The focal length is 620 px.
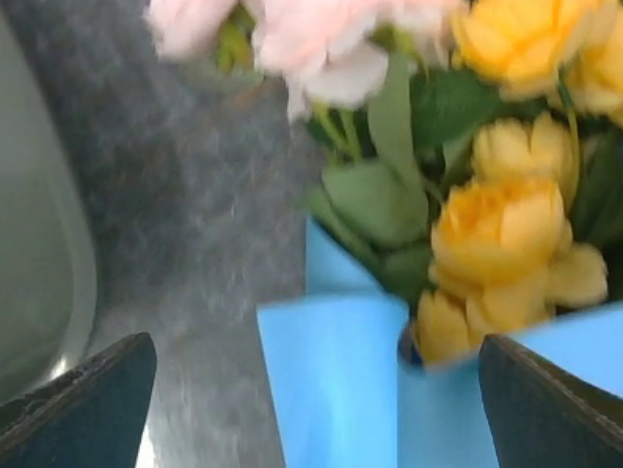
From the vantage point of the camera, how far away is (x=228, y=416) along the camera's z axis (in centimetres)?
28.1

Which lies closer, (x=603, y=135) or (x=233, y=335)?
(x=603, y=135)

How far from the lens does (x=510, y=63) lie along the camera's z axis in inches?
8.03

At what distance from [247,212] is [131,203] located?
0.176 feet

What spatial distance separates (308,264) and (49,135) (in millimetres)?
135

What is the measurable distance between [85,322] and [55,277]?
2.5cm

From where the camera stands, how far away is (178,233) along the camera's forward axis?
284 mm

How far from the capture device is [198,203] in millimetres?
284

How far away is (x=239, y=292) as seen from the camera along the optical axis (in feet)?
0.93

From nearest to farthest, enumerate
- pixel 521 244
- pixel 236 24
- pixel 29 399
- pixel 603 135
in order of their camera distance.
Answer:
pixel 29 399
pixel 521 244
pixel 603 135
pixel 236 24

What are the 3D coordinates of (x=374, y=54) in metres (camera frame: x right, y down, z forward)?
(0.022, -0.062, 0.216)

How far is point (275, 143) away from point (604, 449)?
0.22 metres

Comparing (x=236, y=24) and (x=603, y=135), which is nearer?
(x=603, y=135)

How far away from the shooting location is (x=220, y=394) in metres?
0.28

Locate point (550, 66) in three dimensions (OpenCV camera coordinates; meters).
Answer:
(0.078, -0.055, 0.201)

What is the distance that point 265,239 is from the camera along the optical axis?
0.928 ft

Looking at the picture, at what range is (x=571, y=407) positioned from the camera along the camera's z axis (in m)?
0.10

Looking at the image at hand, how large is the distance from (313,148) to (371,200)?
0.07 metres

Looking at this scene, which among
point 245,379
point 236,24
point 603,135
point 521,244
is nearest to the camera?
point 521,244

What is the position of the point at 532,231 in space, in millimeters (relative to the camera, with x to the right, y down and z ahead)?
(76, -1, 208)

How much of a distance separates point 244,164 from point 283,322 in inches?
3.34

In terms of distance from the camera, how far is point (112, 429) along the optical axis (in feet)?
0.39

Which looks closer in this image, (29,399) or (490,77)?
(29,399)
